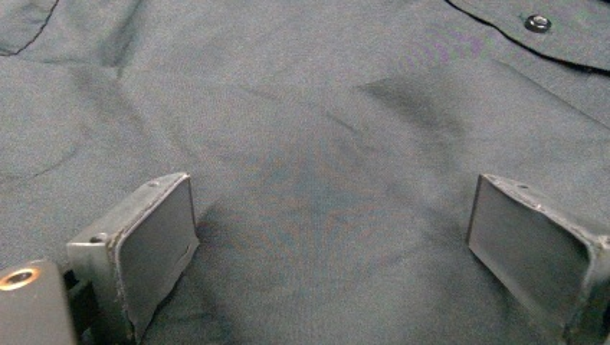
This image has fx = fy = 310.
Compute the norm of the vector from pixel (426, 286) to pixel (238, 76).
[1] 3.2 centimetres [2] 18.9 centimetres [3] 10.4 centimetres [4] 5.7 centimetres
3
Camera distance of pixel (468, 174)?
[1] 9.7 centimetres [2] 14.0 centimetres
1
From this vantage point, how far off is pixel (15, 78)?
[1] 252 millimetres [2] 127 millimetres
2
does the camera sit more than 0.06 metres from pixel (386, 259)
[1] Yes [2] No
1
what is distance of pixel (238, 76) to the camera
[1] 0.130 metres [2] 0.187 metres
1
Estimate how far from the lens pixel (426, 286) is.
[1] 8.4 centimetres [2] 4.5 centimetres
1
